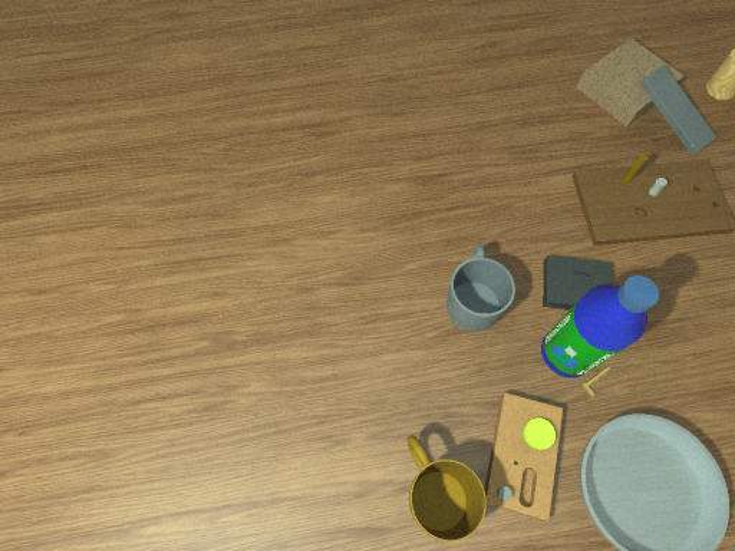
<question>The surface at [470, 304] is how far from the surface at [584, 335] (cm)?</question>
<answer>16 cm</answer>
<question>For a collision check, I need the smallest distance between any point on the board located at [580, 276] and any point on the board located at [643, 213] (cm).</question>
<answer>3 cm</answer>
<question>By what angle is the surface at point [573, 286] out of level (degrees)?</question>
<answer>0°</answer>
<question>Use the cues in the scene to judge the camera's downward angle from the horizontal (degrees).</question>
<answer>66°</answer>
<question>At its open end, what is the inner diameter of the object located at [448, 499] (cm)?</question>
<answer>7 cm</answer>
